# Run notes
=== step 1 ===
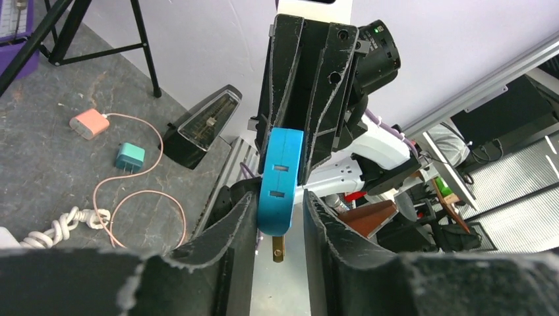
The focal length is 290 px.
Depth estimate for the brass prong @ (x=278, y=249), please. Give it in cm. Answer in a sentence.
The range from the camera to the brass prong @ (x=278, y=249) is 15.8 cm.
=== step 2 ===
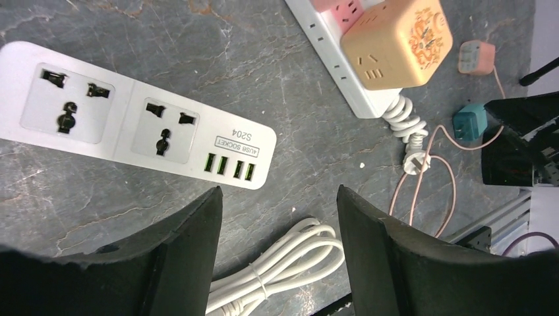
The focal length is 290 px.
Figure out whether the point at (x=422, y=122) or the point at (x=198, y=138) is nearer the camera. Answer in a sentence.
Between the point at (x=198, y=138) and the point at (x=422, y=122), the one that comes first in depth is the point at (x=198, y=138).
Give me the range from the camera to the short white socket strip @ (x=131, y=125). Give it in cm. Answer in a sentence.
The z-distance from the camera to the short white socket strip @ (x=131, y=125) is 16.4 cm.
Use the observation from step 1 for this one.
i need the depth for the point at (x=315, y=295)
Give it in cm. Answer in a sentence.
The camera sees the point at (x=315, y=295) at a depth of 8.9 cm.
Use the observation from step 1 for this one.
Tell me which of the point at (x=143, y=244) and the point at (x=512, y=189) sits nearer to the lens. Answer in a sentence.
The point at (x=143, y=244) and the point at (x=512, y=189) differ in depth, and the closer of them is the point at (x=143, y=244).
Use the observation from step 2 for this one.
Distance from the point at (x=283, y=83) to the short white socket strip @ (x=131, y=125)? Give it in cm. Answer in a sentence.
As the crow flies, the short white socket strip @ (x=131, y=125) to the point at (x=283, y=83) is 13.1 cm.
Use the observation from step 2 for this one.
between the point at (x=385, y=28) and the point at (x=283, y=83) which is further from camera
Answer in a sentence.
Comparing the point at (x=283, y=83) and the point at (x=385, y=28), the more distant object is the point at (x=283, y=83).
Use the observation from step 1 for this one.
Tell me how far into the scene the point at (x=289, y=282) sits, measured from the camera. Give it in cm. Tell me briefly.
The depth of the point at (x=289, y=282) is 69.0 cm.
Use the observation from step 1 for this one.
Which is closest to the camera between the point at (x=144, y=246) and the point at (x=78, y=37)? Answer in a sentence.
Looking at the point at (x=144, y=246) and the point at (x=78, y=37), what sits nearer the lens is the point at (x=144, y=246).
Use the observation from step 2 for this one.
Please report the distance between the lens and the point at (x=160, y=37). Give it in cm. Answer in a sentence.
Along the camera's viewing axis, the point at (x=160, y=37) is 19.3 cm out.
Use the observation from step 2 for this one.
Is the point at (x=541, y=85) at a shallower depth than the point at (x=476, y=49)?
No.
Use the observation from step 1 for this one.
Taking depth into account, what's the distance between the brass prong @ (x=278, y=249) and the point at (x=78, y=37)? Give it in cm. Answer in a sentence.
Between the brass prong @ (x=278, y=249) and the point at (x=78, y=37), the distance is 70.4 cm.
